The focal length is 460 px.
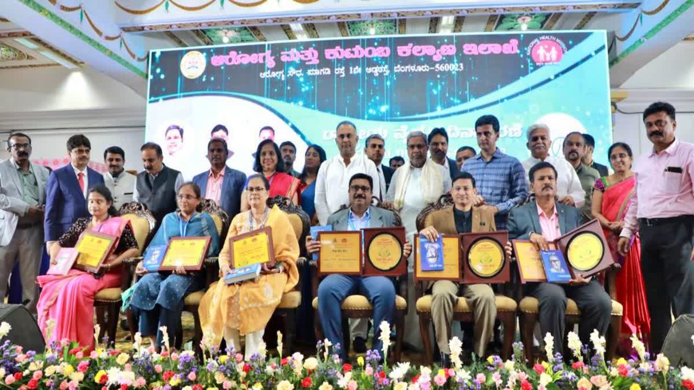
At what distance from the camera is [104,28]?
6.21m

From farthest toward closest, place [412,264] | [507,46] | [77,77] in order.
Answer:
[77,77]
[507,46]
[412,264]

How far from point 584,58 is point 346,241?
4913mm

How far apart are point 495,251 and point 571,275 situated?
469 millimetres

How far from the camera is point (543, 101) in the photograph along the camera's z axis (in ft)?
20.3

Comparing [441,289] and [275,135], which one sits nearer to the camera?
[441,289]

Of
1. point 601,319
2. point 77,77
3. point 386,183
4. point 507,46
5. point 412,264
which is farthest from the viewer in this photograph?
point 77,77

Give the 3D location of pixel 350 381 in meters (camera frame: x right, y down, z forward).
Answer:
(0.01, 0.54, 1.34)

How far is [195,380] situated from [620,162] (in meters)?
3.70

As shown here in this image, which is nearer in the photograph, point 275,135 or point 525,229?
point 525,229

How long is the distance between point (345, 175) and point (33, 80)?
869 cm

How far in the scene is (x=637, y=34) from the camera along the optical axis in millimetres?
6164

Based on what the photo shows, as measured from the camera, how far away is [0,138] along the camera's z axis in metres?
9.93

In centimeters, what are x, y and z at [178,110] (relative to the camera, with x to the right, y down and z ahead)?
(-240, -121, 655)

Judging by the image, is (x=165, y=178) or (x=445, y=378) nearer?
(x=445, y=378)

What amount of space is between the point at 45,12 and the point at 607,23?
24.4 feet

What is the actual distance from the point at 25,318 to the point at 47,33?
5.06m

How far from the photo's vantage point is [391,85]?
21.0 feet

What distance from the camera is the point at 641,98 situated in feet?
28.1

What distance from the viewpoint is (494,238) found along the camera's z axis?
115 inches

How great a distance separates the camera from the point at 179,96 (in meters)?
6.57

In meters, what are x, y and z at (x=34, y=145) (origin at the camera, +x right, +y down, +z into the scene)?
(-6.78, -1.07, 9.99)

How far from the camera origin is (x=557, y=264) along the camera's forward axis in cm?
285
